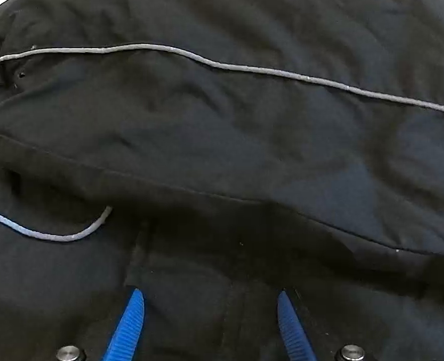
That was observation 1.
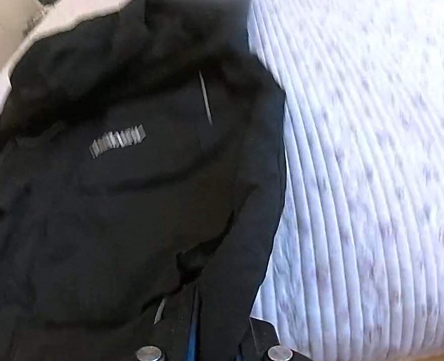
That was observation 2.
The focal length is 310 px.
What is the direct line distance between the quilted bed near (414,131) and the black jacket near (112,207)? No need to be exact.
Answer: 13 in
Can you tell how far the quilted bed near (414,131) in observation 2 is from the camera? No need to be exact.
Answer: 11 in
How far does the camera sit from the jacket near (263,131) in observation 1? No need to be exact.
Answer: 6 in
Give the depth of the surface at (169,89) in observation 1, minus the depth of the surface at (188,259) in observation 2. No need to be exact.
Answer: -4 in
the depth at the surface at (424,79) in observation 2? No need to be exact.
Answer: 12 in
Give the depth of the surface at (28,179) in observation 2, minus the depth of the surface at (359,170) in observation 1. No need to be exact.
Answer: 9 in
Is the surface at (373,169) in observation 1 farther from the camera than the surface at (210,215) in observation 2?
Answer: No
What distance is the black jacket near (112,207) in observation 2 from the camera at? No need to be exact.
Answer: 12 in
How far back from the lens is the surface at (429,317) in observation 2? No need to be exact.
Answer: 8 in
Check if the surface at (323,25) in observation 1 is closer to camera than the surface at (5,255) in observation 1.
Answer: No
